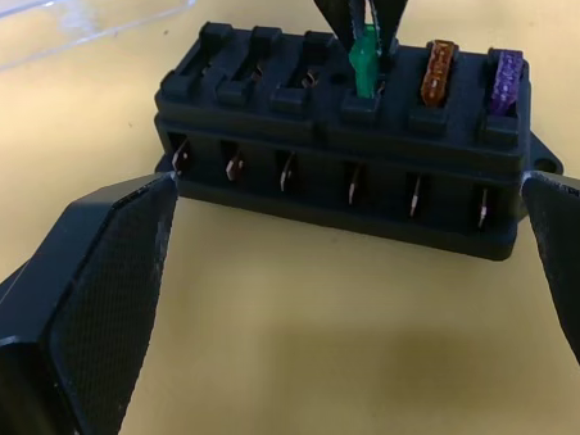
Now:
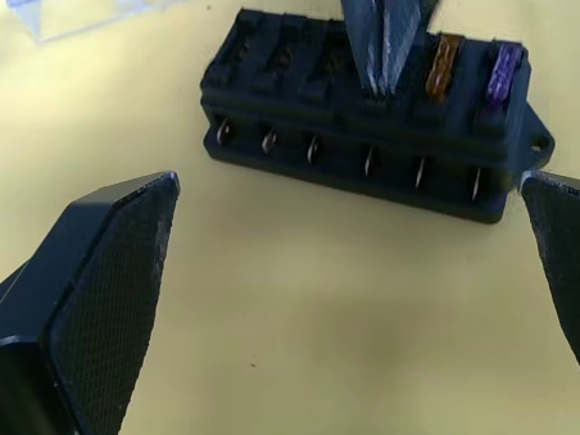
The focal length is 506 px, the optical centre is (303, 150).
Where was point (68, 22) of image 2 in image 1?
[10, 52]
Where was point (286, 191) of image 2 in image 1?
[258, 232]
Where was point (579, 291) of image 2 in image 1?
on the gripper
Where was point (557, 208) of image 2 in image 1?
on the gripper
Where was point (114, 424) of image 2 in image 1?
on the gripper
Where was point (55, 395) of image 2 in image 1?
on the gripper
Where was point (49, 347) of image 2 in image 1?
on the gripper
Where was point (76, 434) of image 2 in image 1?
on the gripper
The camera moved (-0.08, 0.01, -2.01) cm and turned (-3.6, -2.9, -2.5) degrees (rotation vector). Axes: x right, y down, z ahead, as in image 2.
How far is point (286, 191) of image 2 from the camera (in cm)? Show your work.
Same point in image 1: (258, 232)
Lens distortion: small
With the camera's turn undone = (258, 232) rotated by (3.6, 2.9, 2.5) degrees = (281, 198)
Disparity in y = 198 - 191 = 7 px, too small to triangulate
Depth ~ 15.9 cm
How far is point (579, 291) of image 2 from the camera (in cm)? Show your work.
Same point in image 1: it moves with the camera, so can't triangulate
Depth ~ 8.1 cm
